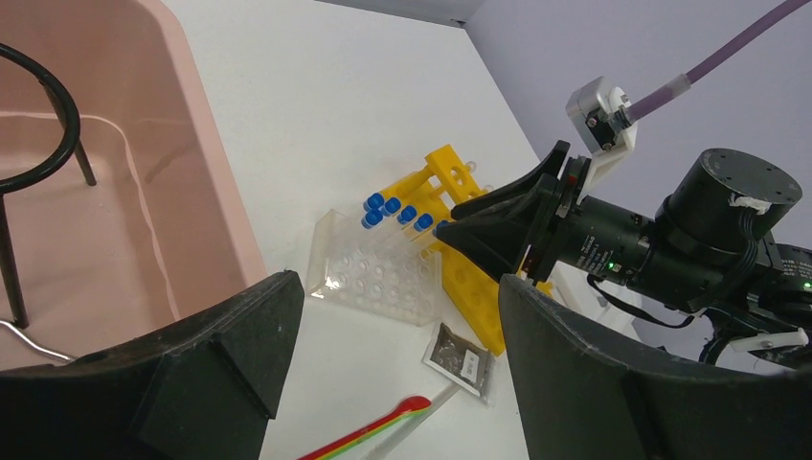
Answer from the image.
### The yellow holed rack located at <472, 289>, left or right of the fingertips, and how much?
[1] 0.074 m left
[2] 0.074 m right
[2]

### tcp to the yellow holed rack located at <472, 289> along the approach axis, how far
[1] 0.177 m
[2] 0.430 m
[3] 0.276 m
[1]

